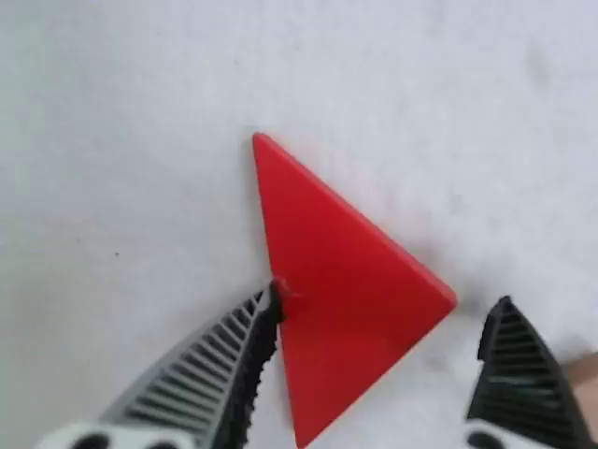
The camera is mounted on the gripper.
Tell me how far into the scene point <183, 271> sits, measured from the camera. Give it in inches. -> 4.9 inches
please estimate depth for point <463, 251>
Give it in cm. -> 12.3 centimeters
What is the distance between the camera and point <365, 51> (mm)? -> 110 millimeters
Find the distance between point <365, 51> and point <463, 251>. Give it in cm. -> 6.2 centimeters
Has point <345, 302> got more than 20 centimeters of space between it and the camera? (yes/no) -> no
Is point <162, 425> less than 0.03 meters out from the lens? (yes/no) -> no
